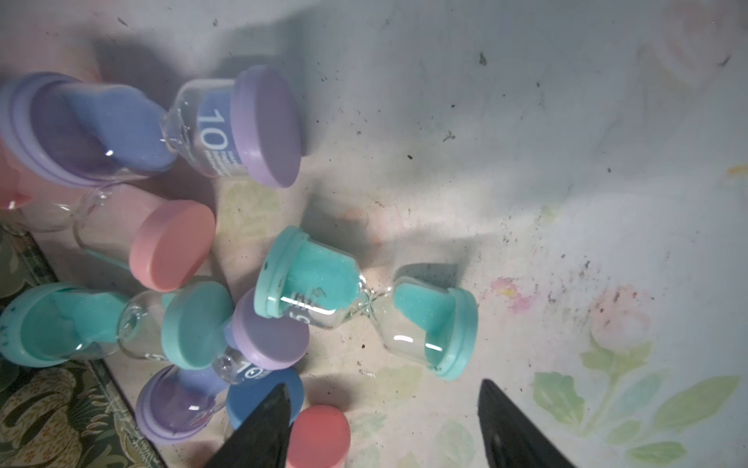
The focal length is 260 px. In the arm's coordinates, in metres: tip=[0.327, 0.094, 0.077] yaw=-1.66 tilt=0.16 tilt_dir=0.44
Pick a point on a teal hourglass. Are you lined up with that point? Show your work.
Teal hourglass: pixel (364, 304)
Where the gripper would land: (386, 290)
Gap right in the picture ≈ -0.013 m
Gap up in the picture ≈ -0.009 m
Picture right, in the arm's axes = (cos(yaw), sin(yaw)) = (cos(-1.66), sin(-1.66)) = (-0.089, -0.996)
Picture up, in the arm's axes = (-sin(yaw), cos(yaw)) = (0.996, -0.089)
Move = gap right · picture right + gap up · picture up = -0.013 · (-0.089, -0.996) + (-0.009) · (0.996, -0.089) = (-0.008, 0.014) m
New position = tip + move = (0.327, 0.094) + (-0.008, 0.014) = (0.319, 0.108) m
Length of the move = √((-0.008)² + 0.014²) = 0.016 m
Lined up (within 0.02 m)? 0.016 < 0.02, so yes
